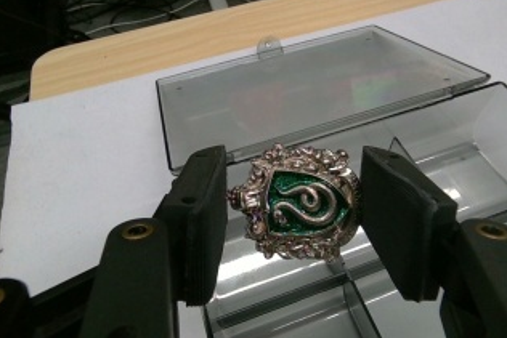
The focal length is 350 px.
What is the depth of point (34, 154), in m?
0.23
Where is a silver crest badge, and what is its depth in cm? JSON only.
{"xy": [296, 199], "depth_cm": 9.0}
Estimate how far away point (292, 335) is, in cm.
15.9
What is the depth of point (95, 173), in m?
0.22
